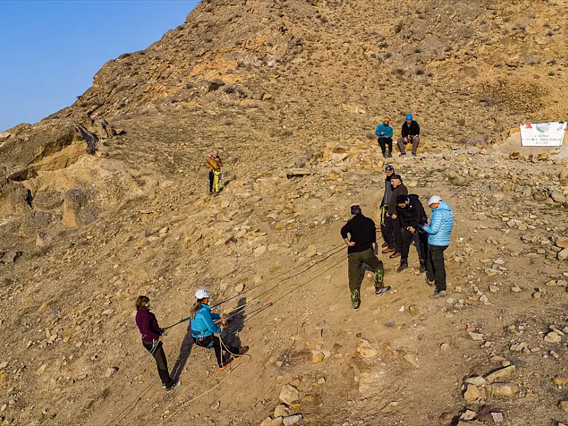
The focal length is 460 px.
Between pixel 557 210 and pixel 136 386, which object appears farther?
pixel 557 210

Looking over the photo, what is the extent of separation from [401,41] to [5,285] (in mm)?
24970

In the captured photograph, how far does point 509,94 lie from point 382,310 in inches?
767

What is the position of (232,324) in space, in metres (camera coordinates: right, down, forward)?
(-0.88, 1.93, 8.02)

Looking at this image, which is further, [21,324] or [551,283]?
[21,324]

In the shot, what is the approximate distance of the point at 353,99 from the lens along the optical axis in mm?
22461

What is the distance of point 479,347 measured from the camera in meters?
5.74

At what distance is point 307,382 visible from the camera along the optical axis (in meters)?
6.03

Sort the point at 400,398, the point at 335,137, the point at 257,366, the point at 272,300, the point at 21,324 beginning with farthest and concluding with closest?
1. the point at 335,137
2. the point at 21,324
3. the point at 272,300
4. the point at 257,366
5. the point at 400,398

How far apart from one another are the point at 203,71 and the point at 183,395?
2234 cm

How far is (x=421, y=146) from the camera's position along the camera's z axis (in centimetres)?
1527

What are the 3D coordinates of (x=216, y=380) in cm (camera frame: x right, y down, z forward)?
(-97, 242, 672)

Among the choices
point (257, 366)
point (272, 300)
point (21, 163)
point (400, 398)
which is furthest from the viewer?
point (21, 163)

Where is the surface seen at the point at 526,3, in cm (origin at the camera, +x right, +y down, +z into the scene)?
(1412, -1221, 2648)

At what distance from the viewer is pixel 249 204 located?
12570mm

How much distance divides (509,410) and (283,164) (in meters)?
11.3

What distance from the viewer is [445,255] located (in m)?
8.13

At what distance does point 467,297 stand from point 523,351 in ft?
4.74

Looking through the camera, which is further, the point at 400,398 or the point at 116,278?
the point at 116,278

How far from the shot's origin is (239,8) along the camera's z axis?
30687 millimetres

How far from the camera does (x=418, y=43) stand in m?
27.8

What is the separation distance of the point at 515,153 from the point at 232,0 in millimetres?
24830

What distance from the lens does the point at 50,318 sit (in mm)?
10423
